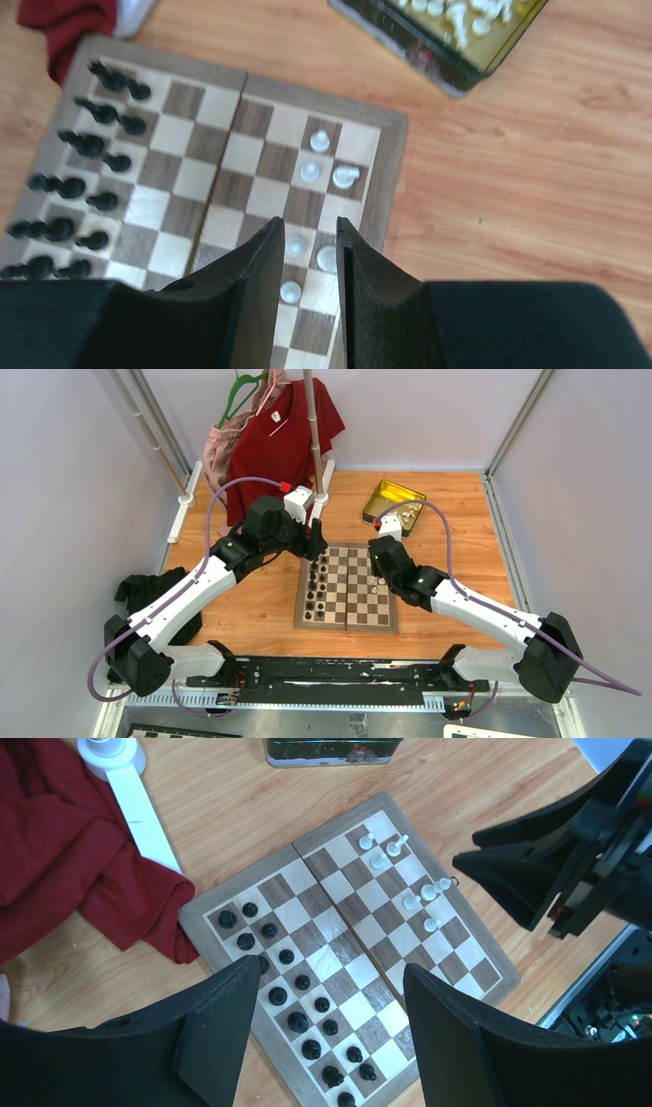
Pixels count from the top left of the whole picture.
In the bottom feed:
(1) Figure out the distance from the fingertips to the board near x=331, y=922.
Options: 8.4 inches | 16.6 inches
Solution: 8.4 inches
